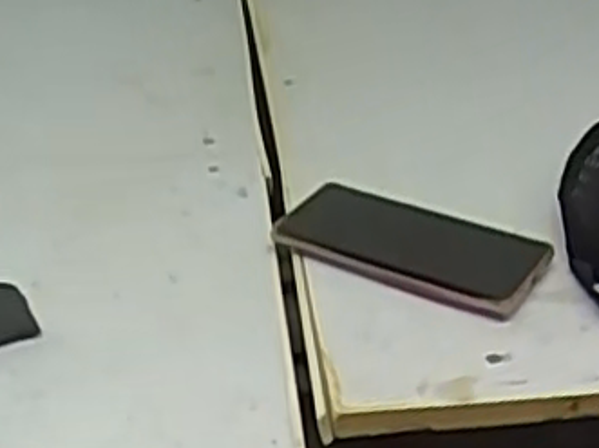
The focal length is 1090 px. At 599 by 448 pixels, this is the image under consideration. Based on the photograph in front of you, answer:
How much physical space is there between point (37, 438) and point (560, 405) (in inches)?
10.64

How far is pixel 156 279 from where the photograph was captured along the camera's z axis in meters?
0.68

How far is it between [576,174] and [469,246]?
3.95 inches

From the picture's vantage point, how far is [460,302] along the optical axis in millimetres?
625

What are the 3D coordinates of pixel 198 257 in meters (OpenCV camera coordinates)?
(-0.064, 0.022, 0.694)

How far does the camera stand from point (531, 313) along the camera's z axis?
0.62m

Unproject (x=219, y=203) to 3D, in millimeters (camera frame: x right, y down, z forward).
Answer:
(-54, -13, 742)

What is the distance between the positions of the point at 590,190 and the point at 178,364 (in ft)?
0.92

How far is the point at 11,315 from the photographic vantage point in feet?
2.01

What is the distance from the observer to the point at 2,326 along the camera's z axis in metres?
0.61

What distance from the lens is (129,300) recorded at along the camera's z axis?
65.7 cm

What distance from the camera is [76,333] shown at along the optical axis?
63.2 cm

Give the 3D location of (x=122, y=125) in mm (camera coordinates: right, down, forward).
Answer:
(-143, -79, 896)

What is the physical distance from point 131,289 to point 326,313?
12.9cm

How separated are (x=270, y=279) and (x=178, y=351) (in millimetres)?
92

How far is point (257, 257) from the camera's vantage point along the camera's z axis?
705mm

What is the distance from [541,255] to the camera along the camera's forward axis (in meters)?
0.65

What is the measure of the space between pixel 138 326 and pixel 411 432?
0.587 feet
